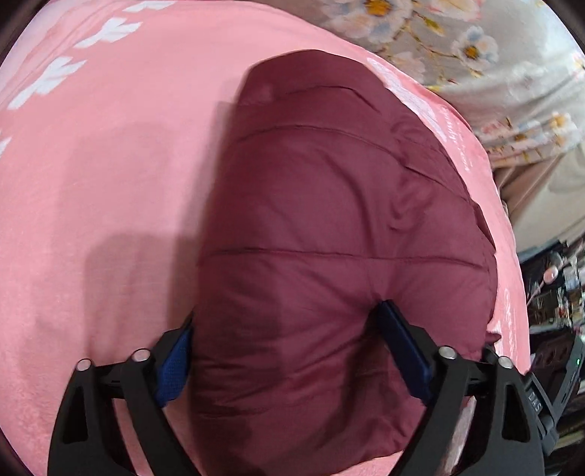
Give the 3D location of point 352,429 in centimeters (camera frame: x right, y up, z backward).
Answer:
(2.7, -8.8, -7.7)

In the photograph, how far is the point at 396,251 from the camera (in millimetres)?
109

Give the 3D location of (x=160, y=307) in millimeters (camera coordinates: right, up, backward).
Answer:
(-70, -36, -104)

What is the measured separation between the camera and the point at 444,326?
0.339ft

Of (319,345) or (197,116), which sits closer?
(319,345)

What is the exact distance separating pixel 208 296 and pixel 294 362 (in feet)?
0.138

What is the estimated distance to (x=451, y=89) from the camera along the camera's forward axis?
0.472 meters

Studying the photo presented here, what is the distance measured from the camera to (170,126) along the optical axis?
0.496 feet

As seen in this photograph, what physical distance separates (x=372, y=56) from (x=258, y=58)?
0.401 metres

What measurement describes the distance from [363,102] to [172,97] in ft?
0.546

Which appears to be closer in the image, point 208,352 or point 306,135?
point 208,352

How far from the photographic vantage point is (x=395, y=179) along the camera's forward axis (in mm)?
119

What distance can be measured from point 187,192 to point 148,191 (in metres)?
0.026

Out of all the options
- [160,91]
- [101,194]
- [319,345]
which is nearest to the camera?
[319,345]

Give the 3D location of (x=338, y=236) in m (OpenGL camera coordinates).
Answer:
(0.019, 0.001, -0.095)

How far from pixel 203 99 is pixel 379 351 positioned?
0.779 ft

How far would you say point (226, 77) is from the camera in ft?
0.685

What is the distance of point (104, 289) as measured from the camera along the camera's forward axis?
0.304 feet

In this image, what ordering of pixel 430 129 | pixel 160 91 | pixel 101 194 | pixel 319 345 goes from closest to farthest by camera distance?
pixel 319 345, pixel 101 194, pixel 160 91, pixel 430 129

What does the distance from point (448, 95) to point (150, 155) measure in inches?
30.68

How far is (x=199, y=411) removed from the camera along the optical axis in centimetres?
7.4

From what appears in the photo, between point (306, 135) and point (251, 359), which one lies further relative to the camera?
point (306, 135)

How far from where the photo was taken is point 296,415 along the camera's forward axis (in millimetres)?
73
